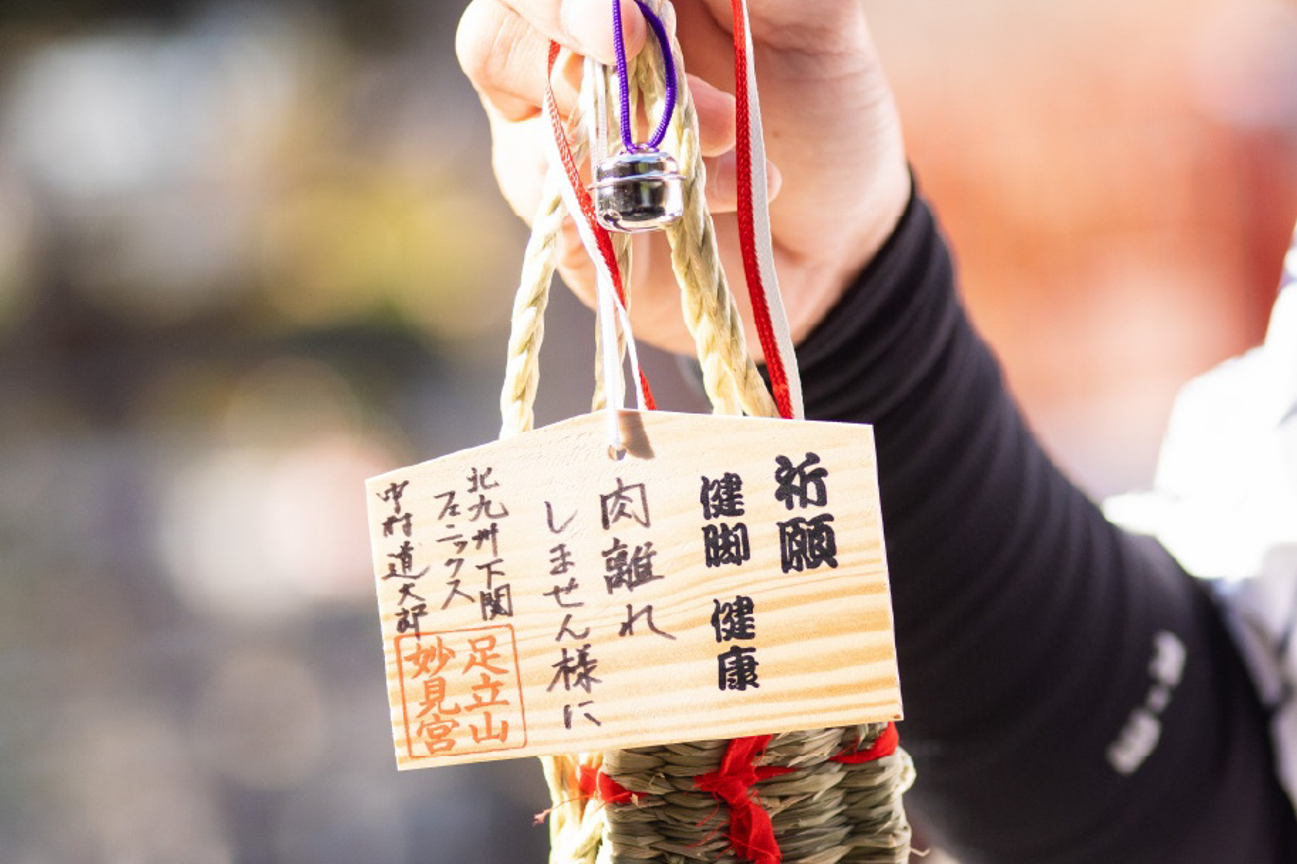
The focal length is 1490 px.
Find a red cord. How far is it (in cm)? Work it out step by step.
Position in the image: (585, 203)
Opposite edges: (551, 41), (654, 408)
Span in pixels = sqrt((654 - 551)^2 + (408 - 41)^2) = 381 px
Real span: about 7.0 cm
Distance from the camera = focal length * real span / span in pixels = 1490 * 7.0 / 381 = 27.4 cm
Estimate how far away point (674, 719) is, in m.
0.26
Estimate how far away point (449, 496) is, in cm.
27.0
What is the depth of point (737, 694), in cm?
26.1
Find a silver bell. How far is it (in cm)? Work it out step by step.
Position in the image: (638, 192)
Opposite edges: (594, 198), (684, 185)
Span in pixels = sqrt((684 - 594)^2 + (198 - 185)^2) = 91 px
Real span: about 1.6 cm
Distance from the camera = focal length * real span / span in pixels = 1490 * 1.6 / 91 = 26.2 cm
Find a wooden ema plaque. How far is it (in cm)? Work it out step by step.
Position in the image: (631, 586)
Opposite edges: (380, 611), (882, 564)
Span in pixels = sqrt((882 - 380)^2 + (611 - 564)^2) = 504 px
Real span: about 9.0 cm
Distance from the camera = focal length * real span / span in pixels = 1490 * 9.0 / 504 = 26.6 cm
